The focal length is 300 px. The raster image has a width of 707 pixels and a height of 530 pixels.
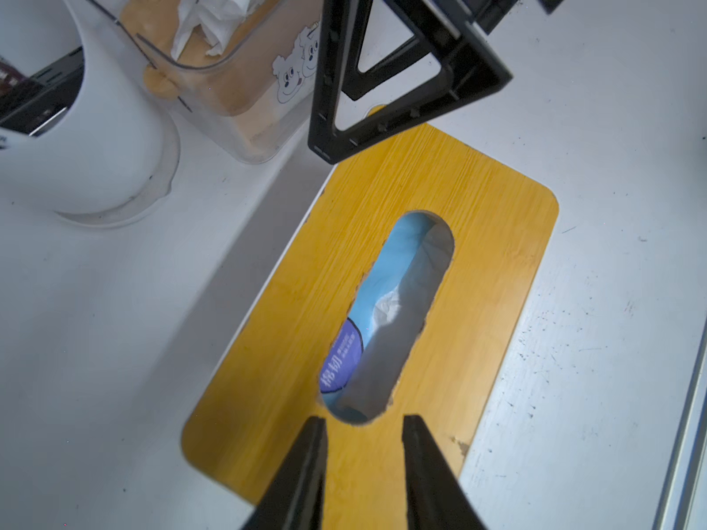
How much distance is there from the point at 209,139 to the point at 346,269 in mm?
209

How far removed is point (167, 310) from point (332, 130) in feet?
0.71

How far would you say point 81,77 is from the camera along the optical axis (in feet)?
0.68

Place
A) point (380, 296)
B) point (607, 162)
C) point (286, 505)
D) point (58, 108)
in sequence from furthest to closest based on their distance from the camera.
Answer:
1. point (607, 162)
2. point (58, 108)
3. point (380, 296)
4. point (286, 505)

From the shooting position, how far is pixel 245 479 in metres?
0.14

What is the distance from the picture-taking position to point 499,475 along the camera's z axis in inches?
8.95

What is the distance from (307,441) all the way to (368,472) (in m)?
0.08

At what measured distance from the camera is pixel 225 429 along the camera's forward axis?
14.5 centimetres

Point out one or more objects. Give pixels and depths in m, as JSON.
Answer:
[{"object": "blue wrapper", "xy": [390, 269], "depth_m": 0.186}, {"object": "tissue", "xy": [386, 313], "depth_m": 0.180}]

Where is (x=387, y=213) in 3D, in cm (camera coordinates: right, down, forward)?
(2.0, -2.7, 16.6)

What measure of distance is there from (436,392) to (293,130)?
243mm

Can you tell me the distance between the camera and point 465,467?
0.748 feet

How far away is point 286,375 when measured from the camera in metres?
0.15

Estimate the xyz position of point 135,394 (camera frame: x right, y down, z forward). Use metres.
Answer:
(-0.166, 0.093, 0.239)

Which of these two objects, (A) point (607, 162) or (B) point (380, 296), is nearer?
(B) point (380, 296)

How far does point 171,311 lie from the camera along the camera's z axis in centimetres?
25.1

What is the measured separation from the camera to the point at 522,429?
9.19 inches

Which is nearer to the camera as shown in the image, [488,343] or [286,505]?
[286,505]
